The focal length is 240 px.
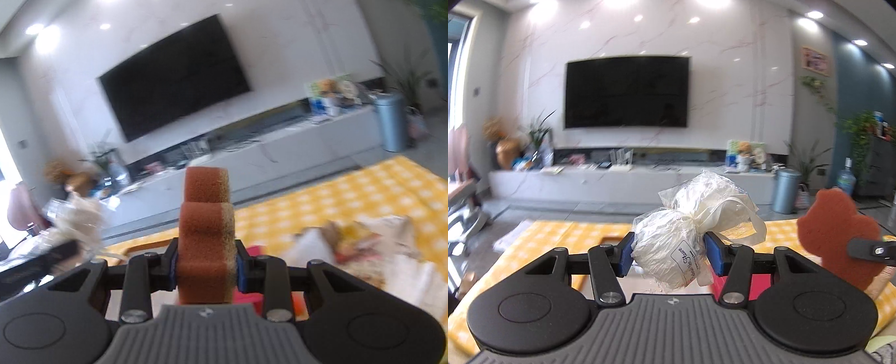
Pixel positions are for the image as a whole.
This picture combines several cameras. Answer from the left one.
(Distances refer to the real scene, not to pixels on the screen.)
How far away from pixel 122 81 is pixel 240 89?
36.13 inches

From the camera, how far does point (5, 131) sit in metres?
1.668

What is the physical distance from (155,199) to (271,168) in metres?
0.933

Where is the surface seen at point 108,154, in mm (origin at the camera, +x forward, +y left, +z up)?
(1973, 1004, 250)

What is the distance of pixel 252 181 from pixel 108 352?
172.9 centimetres

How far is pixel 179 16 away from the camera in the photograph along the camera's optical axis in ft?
5.098

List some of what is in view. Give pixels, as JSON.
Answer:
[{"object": "brown sponge", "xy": [206, 245]}]

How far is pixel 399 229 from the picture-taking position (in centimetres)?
33.3

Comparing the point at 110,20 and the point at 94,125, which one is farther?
the point at 94,125

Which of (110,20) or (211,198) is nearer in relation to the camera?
(211,198)

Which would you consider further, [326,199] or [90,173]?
[90,173]

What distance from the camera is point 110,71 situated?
168.1 cm

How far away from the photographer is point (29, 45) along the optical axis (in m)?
1.705

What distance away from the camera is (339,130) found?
153.4cm

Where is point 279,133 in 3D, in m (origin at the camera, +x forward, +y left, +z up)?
(1.695, -0.395, 0.342)

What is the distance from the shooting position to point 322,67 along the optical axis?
1592 mm

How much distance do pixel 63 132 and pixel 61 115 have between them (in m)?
0.179

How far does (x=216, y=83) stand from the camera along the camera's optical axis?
65.09 inches
